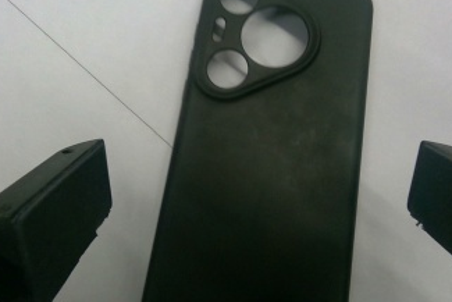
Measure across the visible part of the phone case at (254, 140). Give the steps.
Real span ≈ 7.7 cm
Endpoints: (176, 133), (360, 150)
Apparent span = √((360 − 176)² + (150 − 133)²) = 185 px
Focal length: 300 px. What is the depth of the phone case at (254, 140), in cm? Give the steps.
Depth = focal length × real span ÷ apparent span = 300 × 7.7 ÷ 185 = 12.5 cm
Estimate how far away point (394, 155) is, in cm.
12.7
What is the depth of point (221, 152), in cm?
12.7
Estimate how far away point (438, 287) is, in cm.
11.6
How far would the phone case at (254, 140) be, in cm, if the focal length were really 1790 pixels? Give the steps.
Depth = focal length × real span ÷ apparent span = 1790 × 7.7 ÷ 185 = 74.5 cm
